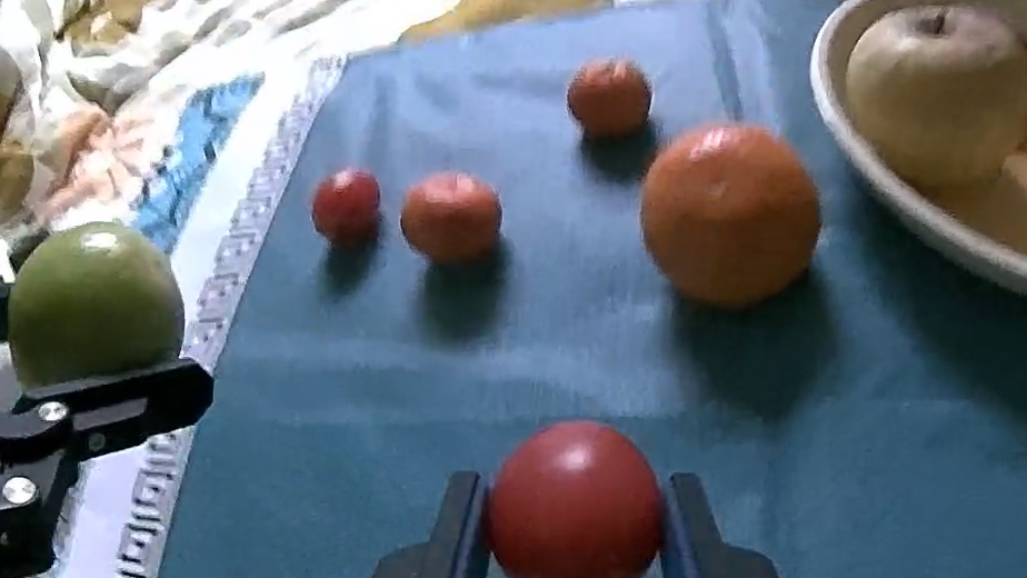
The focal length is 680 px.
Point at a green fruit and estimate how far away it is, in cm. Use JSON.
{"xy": [95, 298], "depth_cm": 13.4}
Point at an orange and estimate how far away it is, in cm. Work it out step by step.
Location: (730, 202)
Endpoints: (679, 138), (780, 291)
Apparent size = sqrt((780 - 679)^2 + (291 - 138)^2) = 183 px
Real size: about 5.9 cm
Distance = focal length * real size / apparent size = 680 * 5.9 / 183 = 21.9 cm
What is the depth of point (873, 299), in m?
0.222
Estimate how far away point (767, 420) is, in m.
0.207
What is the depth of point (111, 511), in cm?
23.4
